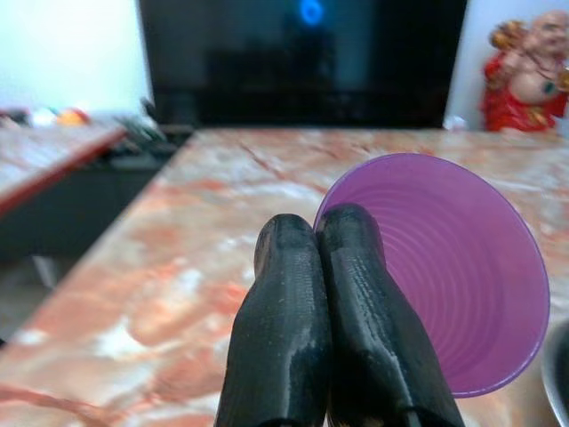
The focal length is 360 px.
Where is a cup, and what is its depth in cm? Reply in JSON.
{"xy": [448, 267], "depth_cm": 14.3}
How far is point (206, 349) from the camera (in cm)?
26.6
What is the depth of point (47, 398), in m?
0.229
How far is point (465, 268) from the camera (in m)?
0.139
